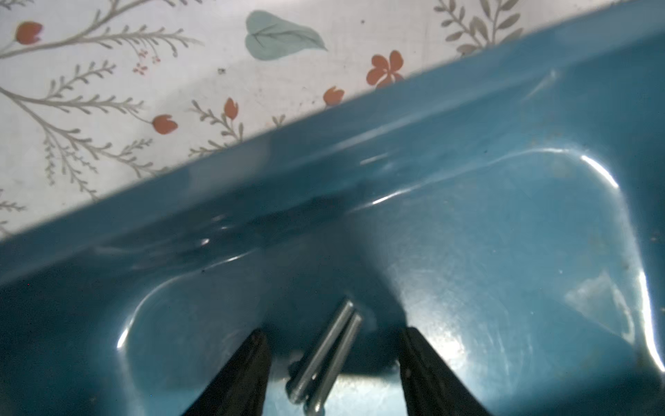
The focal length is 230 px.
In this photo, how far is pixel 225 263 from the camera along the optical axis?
0.310 feet

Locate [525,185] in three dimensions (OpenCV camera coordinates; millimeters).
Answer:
(79, -8, 94)

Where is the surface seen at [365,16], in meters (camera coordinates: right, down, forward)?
(0.013, -0.071, 0.092)

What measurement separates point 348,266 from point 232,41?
96 mm

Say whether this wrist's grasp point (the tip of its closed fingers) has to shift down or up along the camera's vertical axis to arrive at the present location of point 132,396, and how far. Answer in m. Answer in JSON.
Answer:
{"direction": "down", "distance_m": 0.022}

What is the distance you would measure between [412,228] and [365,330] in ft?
0.141

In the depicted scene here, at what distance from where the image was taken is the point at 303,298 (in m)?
0.095

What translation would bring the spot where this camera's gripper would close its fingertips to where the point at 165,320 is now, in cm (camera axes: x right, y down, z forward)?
(-6.8, -0.7, 0.0)

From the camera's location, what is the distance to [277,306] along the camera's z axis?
95mm

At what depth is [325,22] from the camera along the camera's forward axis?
92 millimetres

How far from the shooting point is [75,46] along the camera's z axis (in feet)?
0.299

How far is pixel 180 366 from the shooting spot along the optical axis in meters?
0.096

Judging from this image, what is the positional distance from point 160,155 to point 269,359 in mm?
89

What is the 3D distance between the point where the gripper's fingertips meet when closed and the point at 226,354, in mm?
44

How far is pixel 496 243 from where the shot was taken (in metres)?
0.094

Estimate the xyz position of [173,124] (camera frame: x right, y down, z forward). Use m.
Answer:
(-0.063, -0.031, 0.093)

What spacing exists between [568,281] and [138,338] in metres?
0.179

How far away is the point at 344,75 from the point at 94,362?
14.5 centimetres

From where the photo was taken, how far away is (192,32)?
0.092m

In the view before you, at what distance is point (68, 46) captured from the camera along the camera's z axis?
91 millimetres

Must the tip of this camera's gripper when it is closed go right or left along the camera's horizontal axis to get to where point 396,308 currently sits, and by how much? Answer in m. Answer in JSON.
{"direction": "right", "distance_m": 0.026}

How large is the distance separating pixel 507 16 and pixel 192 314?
0.170 meters
